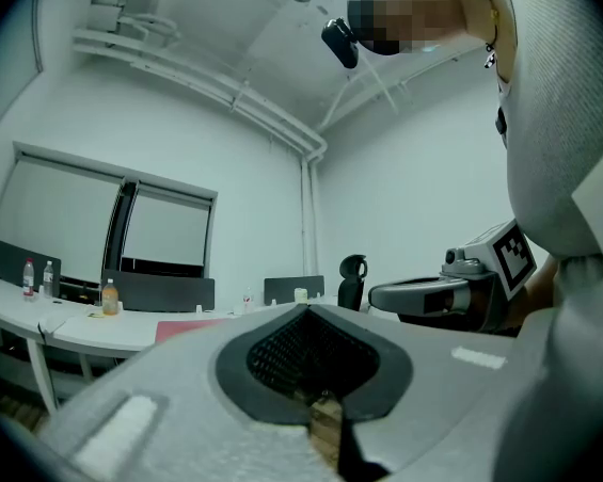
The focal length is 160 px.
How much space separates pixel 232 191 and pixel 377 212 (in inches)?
61.44

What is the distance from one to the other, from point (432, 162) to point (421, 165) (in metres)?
0.134

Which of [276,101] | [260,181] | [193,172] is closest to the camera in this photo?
[193,172]

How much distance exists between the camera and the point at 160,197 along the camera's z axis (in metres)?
1.135

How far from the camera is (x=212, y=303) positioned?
110.7 cm

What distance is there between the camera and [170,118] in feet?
3.423

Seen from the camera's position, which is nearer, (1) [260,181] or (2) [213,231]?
(2) [213,231]

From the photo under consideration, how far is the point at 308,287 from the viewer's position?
1.742m

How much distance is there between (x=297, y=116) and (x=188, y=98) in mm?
1668

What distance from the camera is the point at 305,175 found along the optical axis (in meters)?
2.181

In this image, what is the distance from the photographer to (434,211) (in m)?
1.287

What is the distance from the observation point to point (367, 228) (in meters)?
1.753

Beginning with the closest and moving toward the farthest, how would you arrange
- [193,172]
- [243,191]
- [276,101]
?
[193,172] → [243,191] → [276,101]

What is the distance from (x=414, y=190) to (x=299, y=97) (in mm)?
2114

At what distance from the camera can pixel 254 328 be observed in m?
0.078

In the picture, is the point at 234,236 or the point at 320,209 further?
the point at 320,209

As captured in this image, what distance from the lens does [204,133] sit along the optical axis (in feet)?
4.236

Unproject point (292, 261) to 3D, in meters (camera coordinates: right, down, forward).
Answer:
(-0.097, 0.239, 1.842)

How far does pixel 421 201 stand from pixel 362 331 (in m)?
1.831

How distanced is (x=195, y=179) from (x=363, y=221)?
178.3 cm

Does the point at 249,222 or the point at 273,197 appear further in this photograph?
the point at 273,197

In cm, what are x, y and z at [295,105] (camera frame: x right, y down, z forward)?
(-11.2, -211.8, 201.6)

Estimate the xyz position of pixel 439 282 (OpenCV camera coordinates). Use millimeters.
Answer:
(140, 45, 133)
